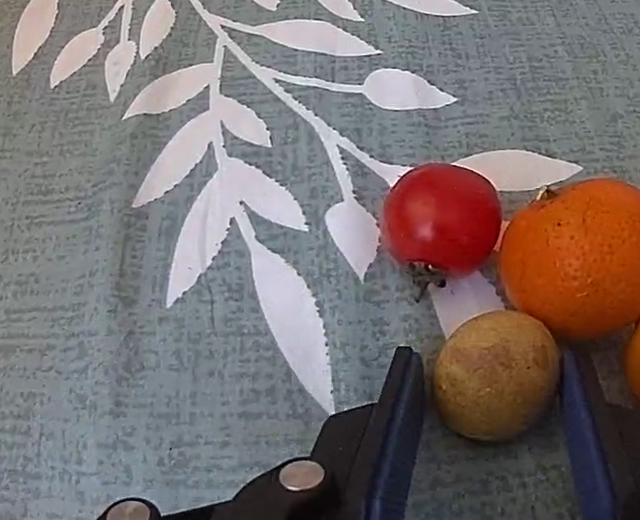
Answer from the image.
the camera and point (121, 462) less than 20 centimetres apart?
Yes.
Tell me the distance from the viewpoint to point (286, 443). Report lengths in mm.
Around 125 millimetres.
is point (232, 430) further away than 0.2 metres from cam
No.
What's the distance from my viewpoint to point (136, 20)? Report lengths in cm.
Around 20.7 centimetres.
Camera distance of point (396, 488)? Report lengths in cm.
Around 8.9 centimetres.
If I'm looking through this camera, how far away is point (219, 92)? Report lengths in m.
Around 0.184 metres.
